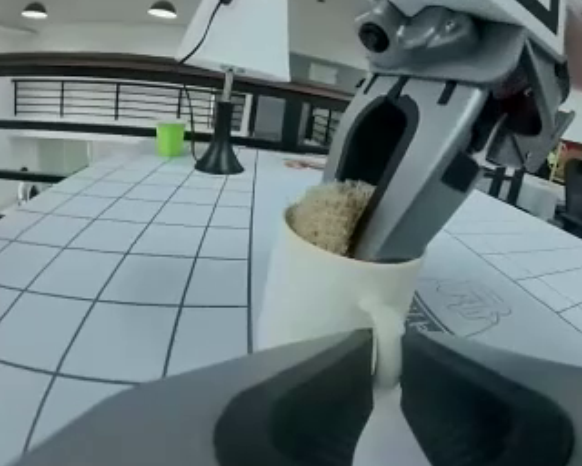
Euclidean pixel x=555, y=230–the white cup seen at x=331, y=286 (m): 0.706
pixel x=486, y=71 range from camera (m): 0.073
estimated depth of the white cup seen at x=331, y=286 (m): 0.116
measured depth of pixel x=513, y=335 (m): 0.190
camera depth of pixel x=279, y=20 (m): 0.440
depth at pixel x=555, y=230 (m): 0.466
